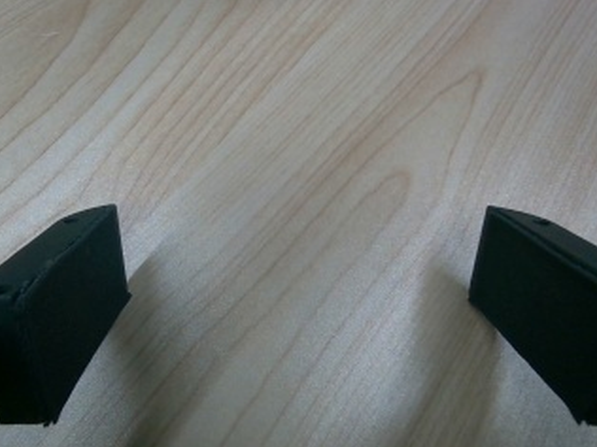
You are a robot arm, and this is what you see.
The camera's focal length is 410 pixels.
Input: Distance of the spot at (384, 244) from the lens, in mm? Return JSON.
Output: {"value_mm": 107}
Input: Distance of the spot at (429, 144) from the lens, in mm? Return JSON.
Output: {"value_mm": 122}
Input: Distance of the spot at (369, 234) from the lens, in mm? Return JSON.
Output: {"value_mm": 108}
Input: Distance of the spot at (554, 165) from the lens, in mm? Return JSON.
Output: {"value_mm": 122}
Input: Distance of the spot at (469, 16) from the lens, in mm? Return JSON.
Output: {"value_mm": 147}
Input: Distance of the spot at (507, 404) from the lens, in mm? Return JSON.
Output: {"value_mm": 92}
